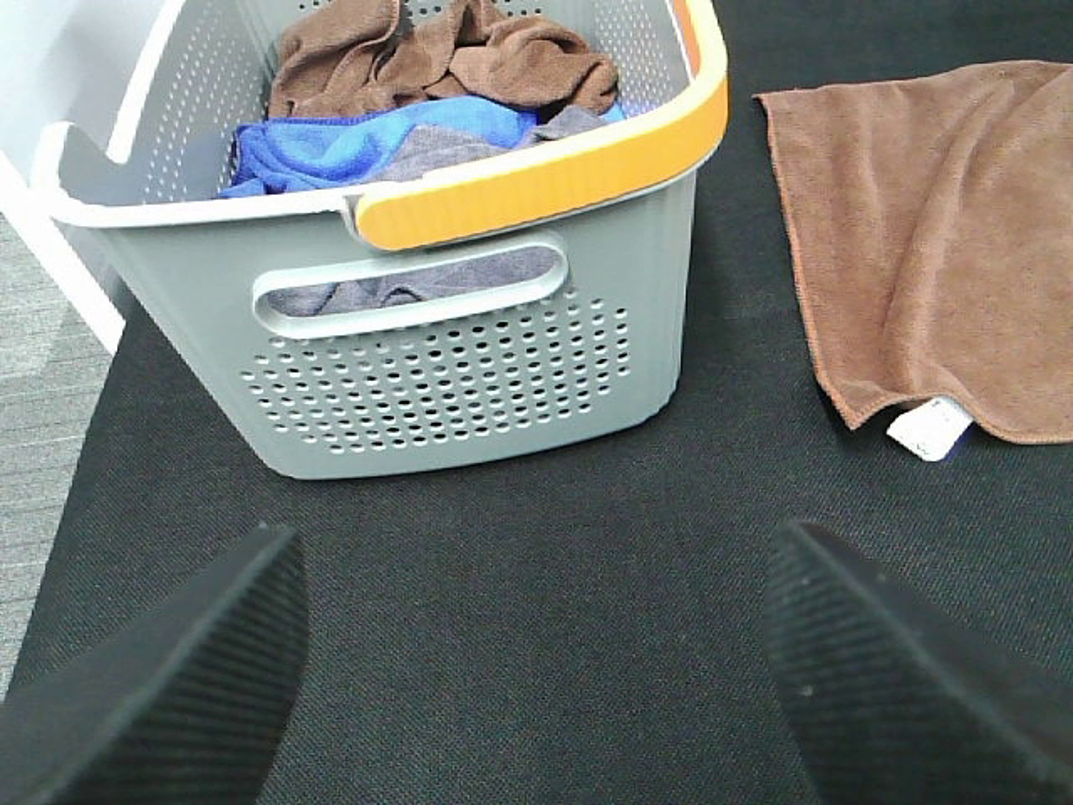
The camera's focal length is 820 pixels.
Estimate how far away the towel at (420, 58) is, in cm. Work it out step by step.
True size ≈ 22.7 cm
Edge pixels: (281, 58), (609, 60)
Size in pixels = √((609 − 281)² + (60 − 58)²) = 328 px
Depth = focal length × true size / size in pixels = 820 × 22.7 / 328 = 56.8 cm
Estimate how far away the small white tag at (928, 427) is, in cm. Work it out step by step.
True size ≈ 3.1 cm
Edge pixels: (911, 450), (950, 400)
Size in pixels = √((950 − 911)² + (450 − 400)²) = 63 px
Depth = focal length × true size / size in pixels = 820 × 3.1 / 63 = 40.3 cm
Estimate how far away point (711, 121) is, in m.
0.293
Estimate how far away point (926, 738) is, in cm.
7.8
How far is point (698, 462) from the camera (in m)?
0.421
